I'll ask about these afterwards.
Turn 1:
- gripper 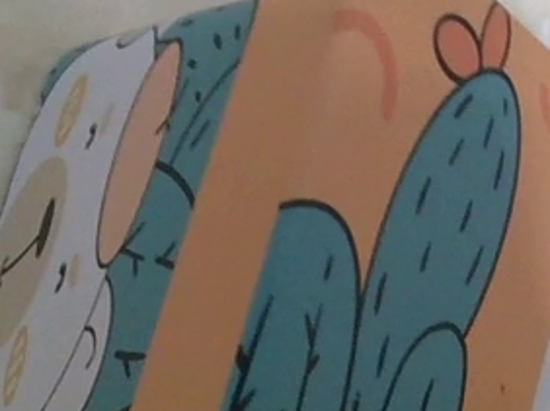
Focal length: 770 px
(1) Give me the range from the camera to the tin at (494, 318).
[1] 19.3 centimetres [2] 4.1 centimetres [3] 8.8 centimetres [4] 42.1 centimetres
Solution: 3
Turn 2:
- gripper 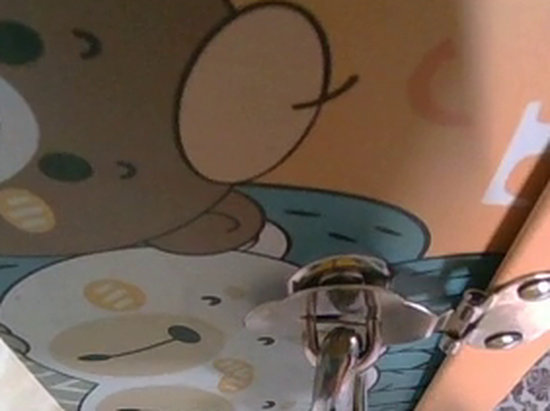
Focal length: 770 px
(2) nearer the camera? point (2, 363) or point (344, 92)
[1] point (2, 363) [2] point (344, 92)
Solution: 2
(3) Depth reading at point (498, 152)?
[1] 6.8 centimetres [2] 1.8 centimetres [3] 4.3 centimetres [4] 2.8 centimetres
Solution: 1
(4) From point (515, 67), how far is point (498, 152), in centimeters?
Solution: 1.1 centimetres
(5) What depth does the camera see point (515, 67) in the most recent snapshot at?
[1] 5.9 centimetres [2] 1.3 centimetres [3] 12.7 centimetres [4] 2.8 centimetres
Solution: 1
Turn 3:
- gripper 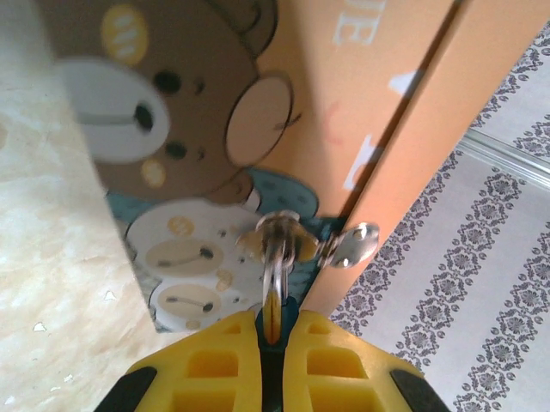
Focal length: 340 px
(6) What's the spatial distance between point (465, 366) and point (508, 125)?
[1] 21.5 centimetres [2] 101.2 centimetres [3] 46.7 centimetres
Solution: 3
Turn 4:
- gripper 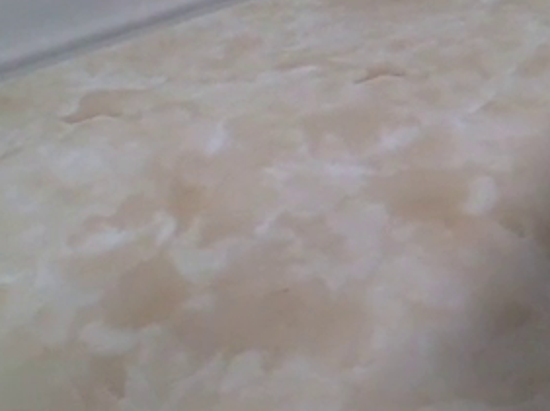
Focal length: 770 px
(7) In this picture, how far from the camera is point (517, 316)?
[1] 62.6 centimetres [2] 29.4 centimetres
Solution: 2
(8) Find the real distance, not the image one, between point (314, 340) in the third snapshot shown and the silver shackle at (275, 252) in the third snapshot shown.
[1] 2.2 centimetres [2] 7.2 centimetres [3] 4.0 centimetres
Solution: 1
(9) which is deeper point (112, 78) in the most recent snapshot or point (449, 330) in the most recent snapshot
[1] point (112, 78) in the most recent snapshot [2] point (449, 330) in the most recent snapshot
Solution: 1
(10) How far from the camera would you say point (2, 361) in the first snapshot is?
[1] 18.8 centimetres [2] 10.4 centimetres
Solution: 2
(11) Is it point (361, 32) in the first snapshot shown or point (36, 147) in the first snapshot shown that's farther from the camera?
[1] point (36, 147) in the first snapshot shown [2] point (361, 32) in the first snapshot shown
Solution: 1
